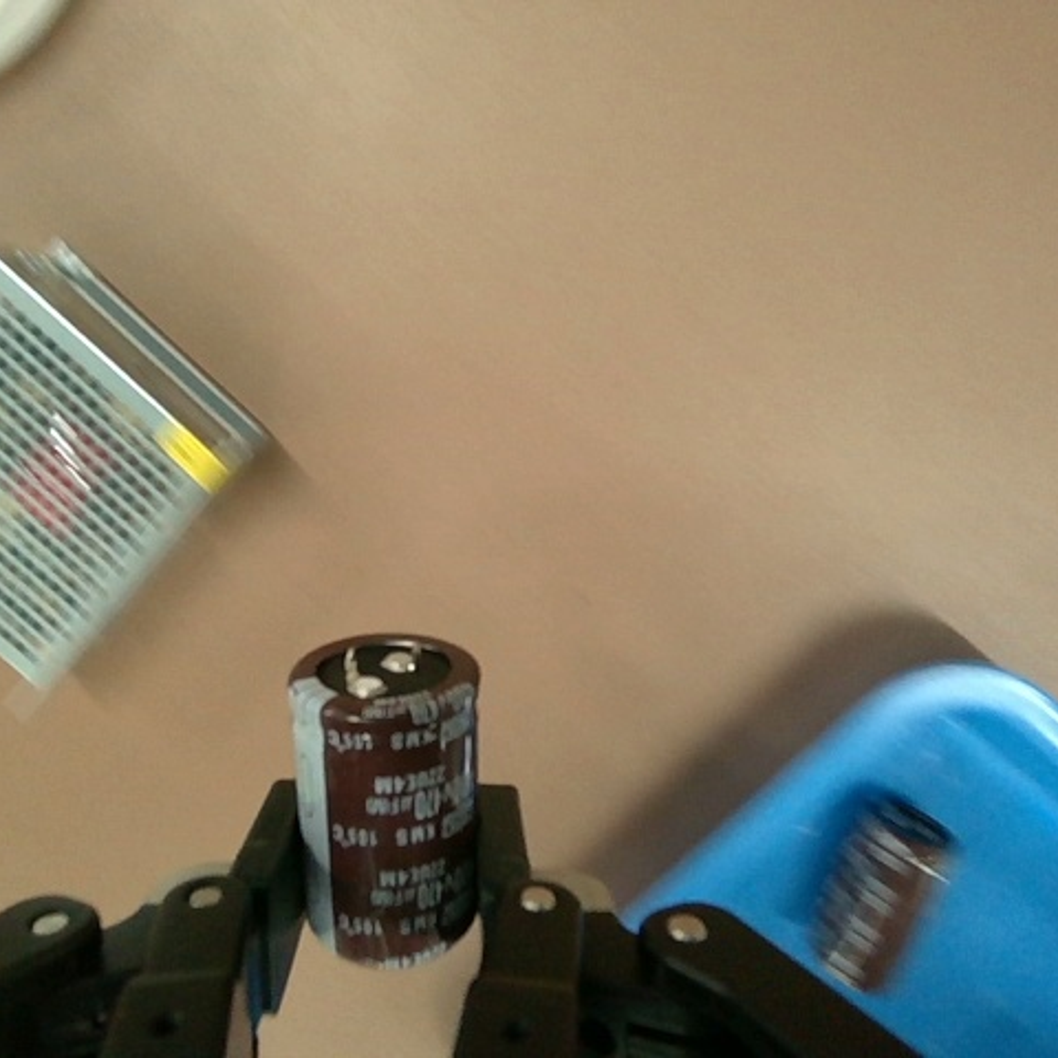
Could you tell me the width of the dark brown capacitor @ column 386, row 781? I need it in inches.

approximately 1.1 inches

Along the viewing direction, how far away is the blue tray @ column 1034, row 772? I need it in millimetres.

approximately 295 millimetres

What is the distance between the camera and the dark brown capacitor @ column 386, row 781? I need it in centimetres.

approximately 12.7 centimetres

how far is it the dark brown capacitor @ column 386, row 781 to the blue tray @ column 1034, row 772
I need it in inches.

approximately 10.9 inches

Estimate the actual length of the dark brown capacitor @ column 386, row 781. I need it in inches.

approximately 2.1 inches

